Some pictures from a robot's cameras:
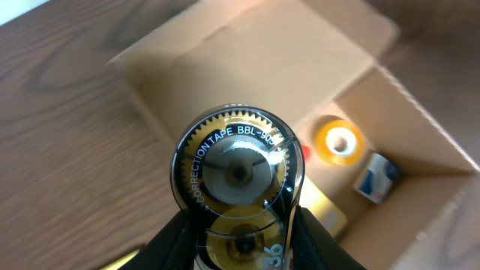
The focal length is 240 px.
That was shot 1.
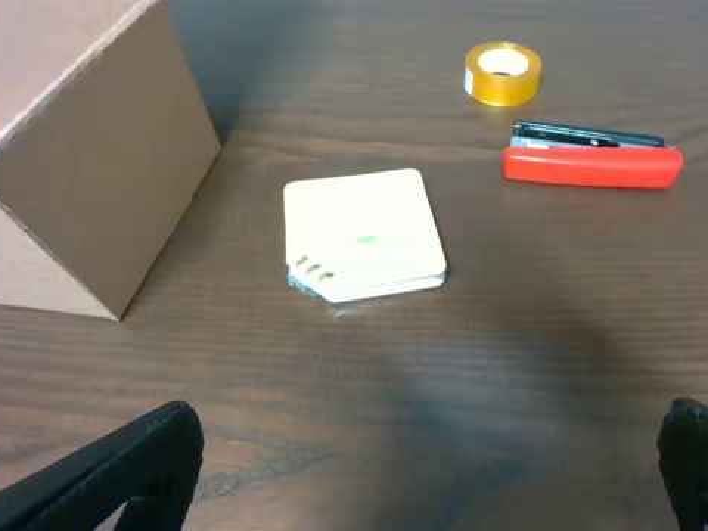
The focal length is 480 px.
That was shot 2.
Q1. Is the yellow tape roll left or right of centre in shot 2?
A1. right

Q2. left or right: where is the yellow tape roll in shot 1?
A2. right

